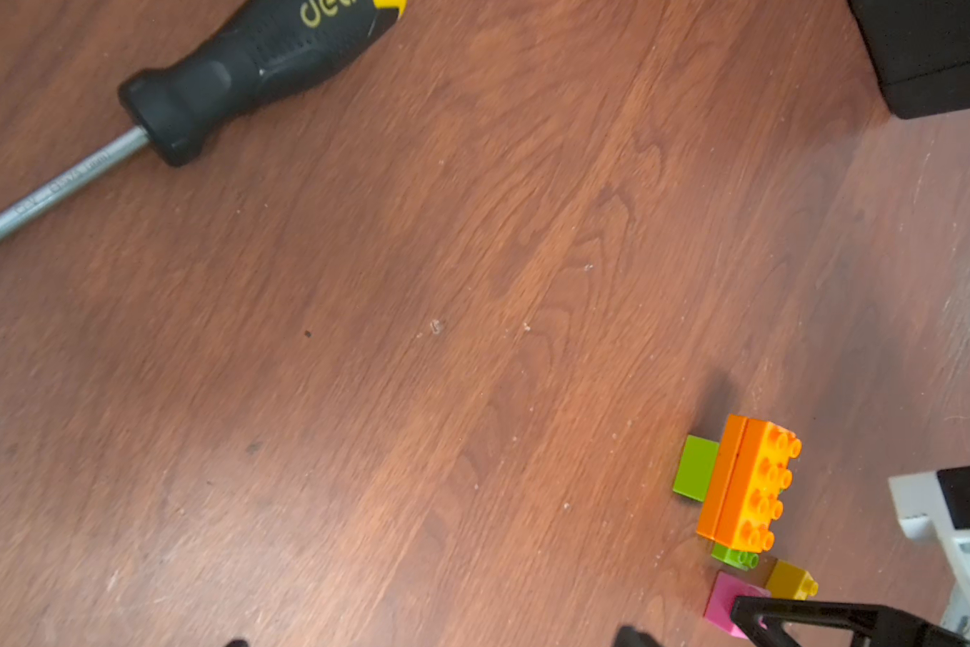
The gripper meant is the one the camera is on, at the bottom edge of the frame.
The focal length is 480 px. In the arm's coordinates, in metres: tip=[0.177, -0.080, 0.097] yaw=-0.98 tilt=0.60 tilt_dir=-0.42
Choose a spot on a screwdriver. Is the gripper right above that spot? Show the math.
Screwdriver: at (257, 48)
Spot straight below the gripper: (314, 482)
Offset right in the image ≈ -0.015 m
Offset up in the image ≈ 0.125 m
Image right, in the arm's axes = (cos(yaw), sin(yaw)) = (cos(-0.98), sin(-0.98)) = (0.557, -0.830)
Image up, in the arm's axes = (-sin(yaw), cos(yaw)) = (0.830, 0.557)
Move = offset right · image right + offset up · image up = -0.015 · (0.557, -0.830) + 0.125 · (0.830, 0.557) = (0.095, 0.082) m
Goal = tip + move = (0.177, -0.080) + (0.095, 0.082) = (0.272, 0.002) m
Length of the move = √(0.095² + 0.082²) = 0.125 m
Lined up (within 0.02 m)? 0.125 ≥ 0.02, so no
